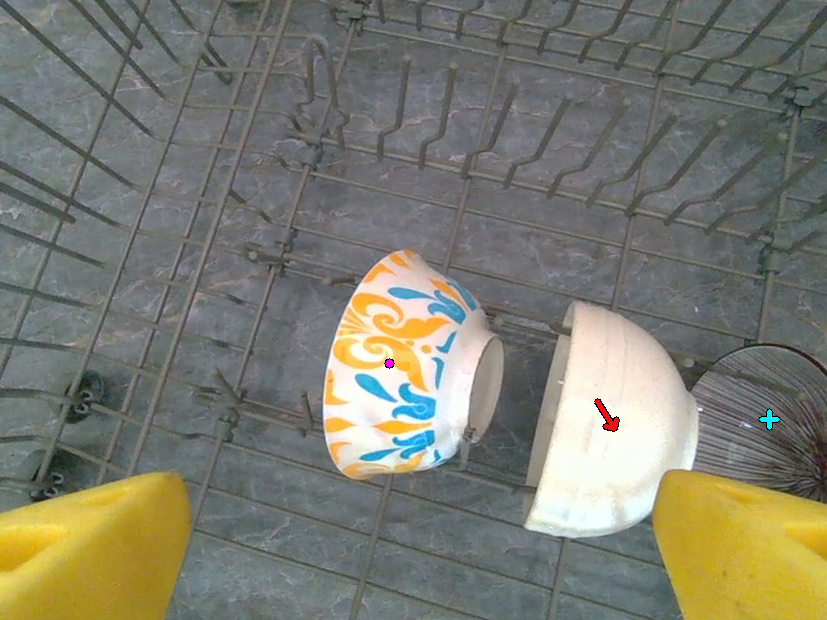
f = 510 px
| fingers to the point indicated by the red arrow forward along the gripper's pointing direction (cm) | 9.0 |
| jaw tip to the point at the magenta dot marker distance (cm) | 12.4 |
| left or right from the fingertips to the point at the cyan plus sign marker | right |
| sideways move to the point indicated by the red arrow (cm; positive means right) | 7.7 |
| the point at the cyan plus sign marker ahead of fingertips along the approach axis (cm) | 15.2 |
